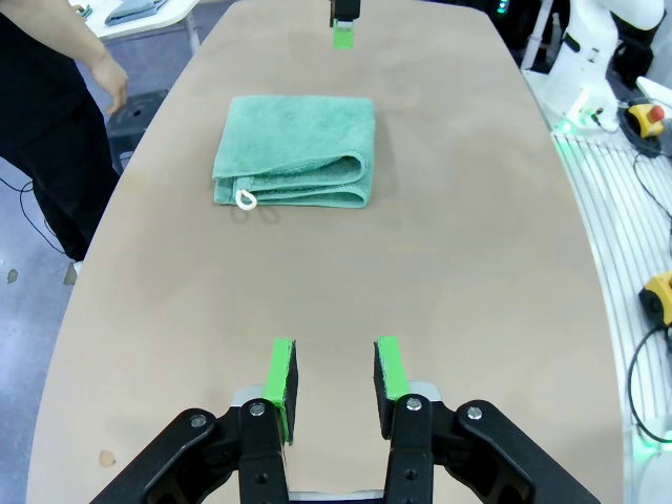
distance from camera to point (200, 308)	356mm
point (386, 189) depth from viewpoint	427mm
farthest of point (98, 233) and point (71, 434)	point (98, 233)
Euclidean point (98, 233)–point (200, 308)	184mm
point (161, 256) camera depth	386mm
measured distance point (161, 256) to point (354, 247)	209mm
